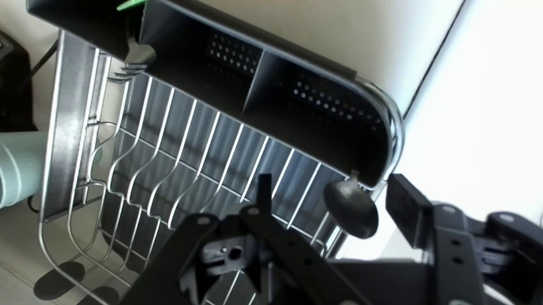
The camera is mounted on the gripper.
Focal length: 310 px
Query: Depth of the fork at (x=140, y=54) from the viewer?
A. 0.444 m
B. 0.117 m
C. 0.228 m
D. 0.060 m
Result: C
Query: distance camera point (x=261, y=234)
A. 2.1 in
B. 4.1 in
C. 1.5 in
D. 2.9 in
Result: B
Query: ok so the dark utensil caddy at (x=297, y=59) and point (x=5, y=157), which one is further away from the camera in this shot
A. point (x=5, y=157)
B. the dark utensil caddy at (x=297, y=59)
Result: A
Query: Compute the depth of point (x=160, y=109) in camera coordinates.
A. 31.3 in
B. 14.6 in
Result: B
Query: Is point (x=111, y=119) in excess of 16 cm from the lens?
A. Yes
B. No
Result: A
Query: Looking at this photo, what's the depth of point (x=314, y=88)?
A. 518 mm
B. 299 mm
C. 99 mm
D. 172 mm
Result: B
